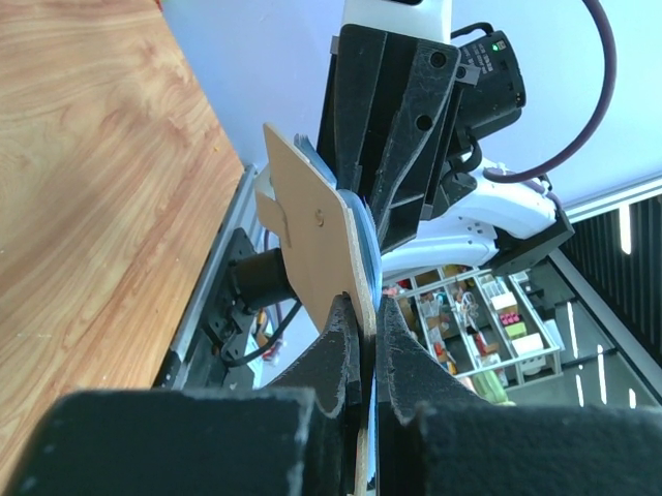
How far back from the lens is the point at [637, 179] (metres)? 0.79
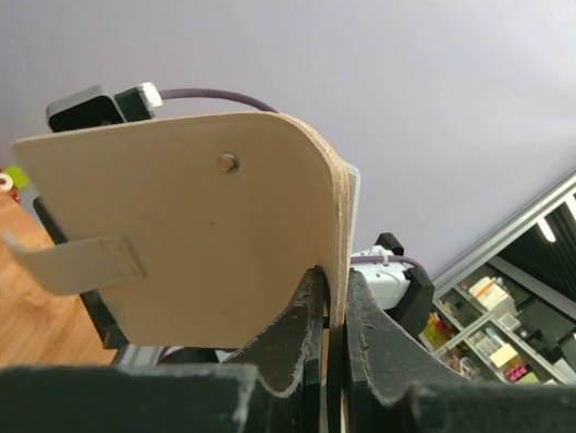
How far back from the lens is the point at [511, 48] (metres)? 0.78
